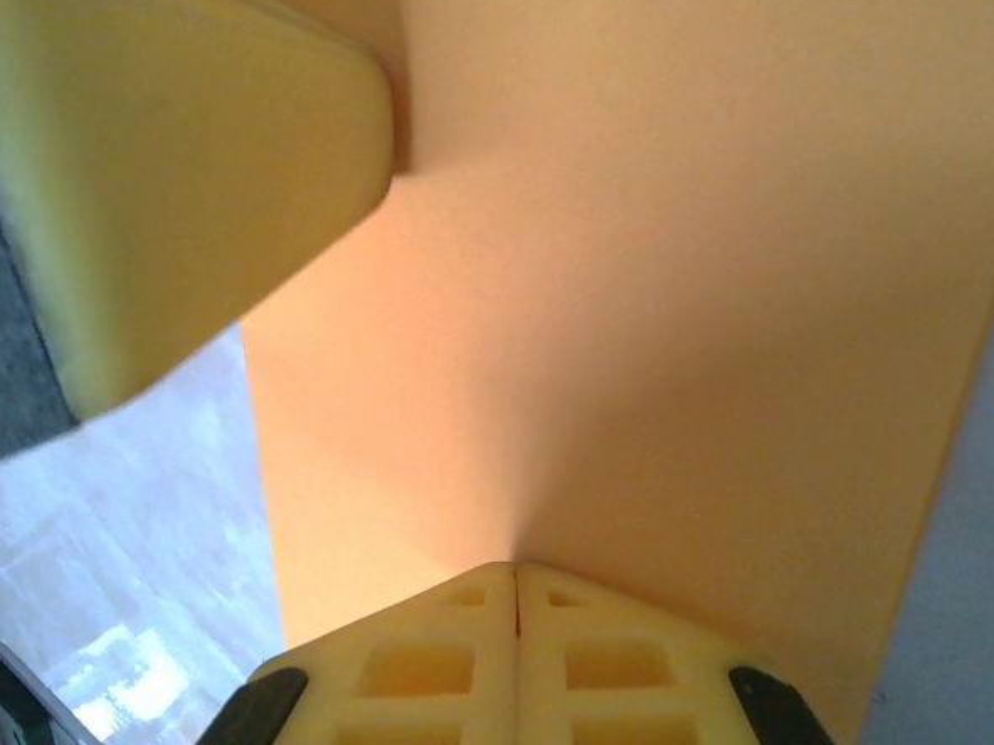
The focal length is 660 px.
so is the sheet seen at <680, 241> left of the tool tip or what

No.

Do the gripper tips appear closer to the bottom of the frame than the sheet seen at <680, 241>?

Yes.

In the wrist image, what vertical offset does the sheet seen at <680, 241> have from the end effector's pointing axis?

2.1 inches up.

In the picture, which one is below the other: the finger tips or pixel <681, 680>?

Pixel <681, 680>.

